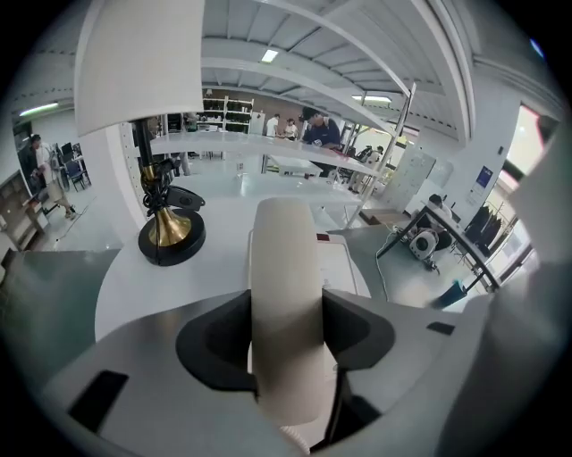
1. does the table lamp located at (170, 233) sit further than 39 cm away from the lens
no
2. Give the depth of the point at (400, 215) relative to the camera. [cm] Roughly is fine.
around 295 cm
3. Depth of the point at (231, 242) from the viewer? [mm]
around 254 mm
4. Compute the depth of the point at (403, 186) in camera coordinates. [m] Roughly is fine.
around 3.09 m
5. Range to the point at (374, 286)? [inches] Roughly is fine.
around 42 in
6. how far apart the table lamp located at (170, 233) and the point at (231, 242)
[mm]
around 112 mm
